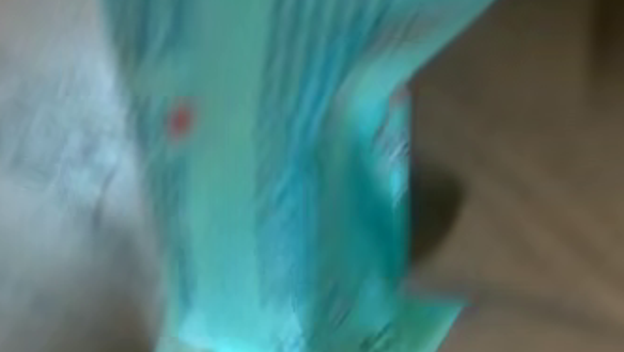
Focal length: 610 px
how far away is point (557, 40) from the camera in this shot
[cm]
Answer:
around 13.7 cm
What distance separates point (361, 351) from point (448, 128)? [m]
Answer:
around 0.057 m
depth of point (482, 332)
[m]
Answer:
around 0.167 m
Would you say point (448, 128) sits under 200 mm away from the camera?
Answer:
yes
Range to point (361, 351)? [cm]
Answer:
around 11.7 cm
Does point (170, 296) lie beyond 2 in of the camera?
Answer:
yes
